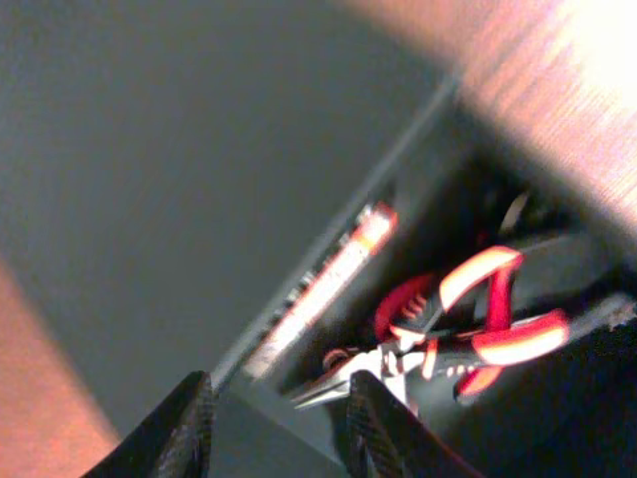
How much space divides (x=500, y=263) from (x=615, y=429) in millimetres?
114

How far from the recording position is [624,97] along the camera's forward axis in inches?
8.09

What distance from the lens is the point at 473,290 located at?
23.3 centimetres

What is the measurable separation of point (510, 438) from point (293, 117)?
0.737 ft

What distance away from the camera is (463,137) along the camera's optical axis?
0.212 meters

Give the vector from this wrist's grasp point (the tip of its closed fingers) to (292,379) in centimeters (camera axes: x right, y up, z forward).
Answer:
(-0.7, -4.8, 15.7)

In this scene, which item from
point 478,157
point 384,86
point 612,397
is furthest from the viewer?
point 612,397

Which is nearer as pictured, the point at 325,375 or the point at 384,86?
the point at 384,86

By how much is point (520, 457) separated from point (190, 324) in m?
0.213

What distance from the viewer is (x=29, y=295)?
25.4cm

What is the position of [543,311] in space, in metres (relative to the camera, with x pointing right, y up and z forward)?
(0.117, -0.038, 0.234)

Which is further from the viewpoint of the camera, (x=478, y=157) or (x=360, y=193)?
(x=478, y=157)

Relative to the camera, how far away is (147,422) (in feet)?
0.220

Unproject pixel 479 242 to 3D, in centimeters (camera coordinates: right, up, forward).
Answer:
(8.1, -0.2, 22.5)

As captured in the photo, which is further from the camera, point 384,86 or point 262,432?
point 262,432

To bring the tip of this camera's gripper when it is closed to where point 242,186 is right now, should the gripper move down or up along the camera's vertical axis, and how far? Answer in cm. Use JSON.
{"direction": "up", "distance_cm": 5.3}

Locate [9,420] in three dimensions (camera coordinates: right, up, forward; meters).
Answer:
(-0.214, -0.126, 0.280)

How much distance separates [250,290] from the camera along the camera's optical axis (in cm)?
15.6

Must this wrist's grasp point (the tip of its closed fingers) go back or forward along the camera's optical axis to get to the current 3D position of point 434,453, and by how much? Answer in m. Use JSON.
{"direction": "back", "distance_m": 0.034}

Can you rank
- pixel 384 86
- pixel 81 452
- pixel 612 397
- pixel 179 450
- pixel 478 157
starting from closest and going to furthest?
1. pixel 179 450
2. pixel 384 86
3. pixel 478 157
4. pixel 612 397
5. pixel 81 452

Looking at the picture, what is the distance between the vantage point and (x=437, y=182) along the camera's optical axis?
8.57 inches

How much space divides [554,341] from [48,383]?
0.294m

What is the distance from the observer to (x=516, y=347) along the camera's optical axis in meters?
0.196

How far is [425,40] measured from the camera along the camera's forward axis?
0.202 meters

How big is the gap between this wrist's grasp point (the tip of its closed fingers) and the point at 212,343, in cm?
7.6

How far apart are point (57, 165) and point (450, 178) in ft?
0.696

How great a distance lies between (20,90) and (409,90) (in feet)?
0.699
